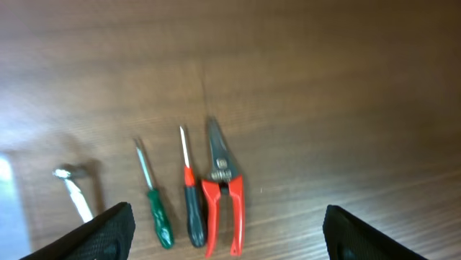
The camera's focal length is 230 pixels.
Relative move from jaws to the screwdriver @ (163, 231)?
Left 3.0 inches; down 5.9 inches; forward 5.0 inches
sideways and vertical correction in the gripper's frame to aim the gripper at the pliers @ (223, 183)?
Left 0.3 inches; down 4.4 inches
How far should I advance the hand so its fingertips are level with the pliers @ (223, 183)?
6.5 inches
